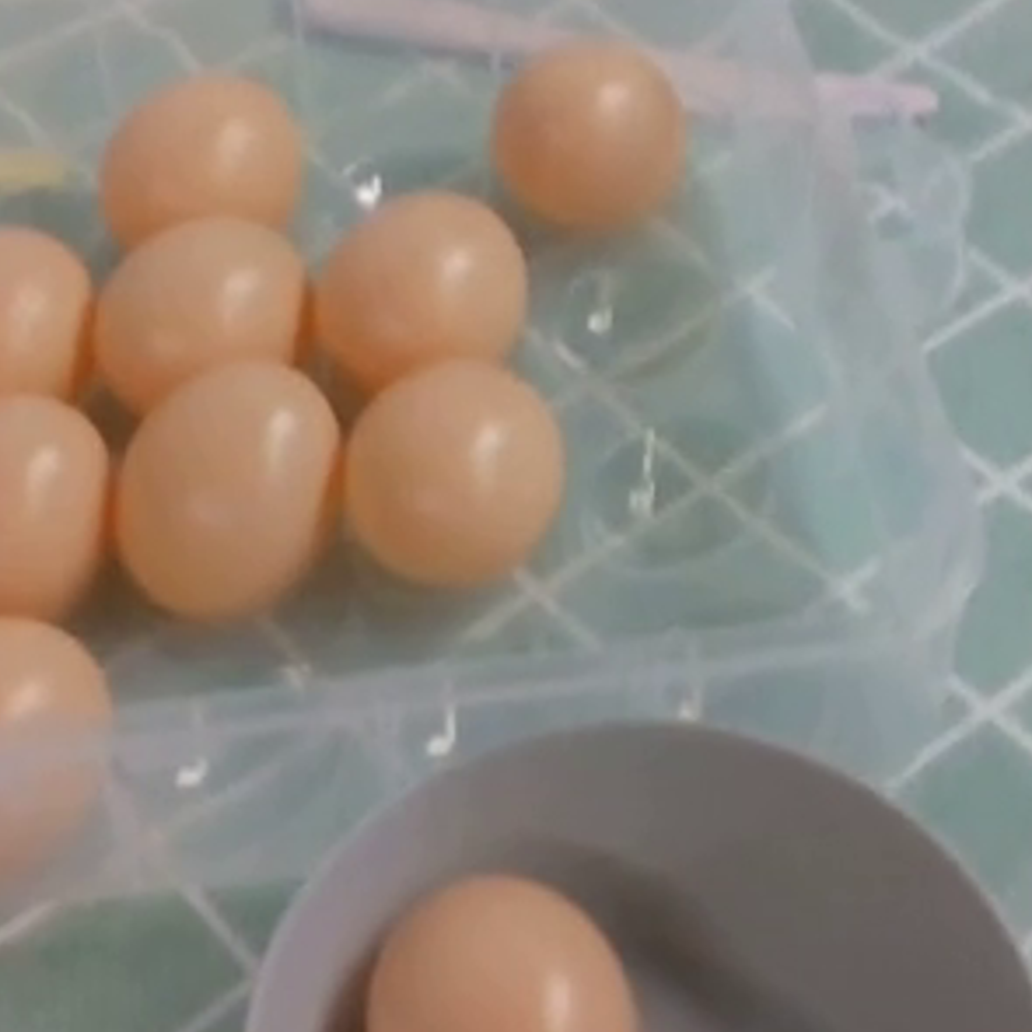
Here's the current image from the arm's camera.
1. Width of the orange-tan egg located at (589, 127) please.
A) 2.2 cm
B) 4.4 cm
B
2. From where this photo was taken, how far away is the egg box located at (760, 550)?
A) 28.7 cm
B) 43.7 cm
B
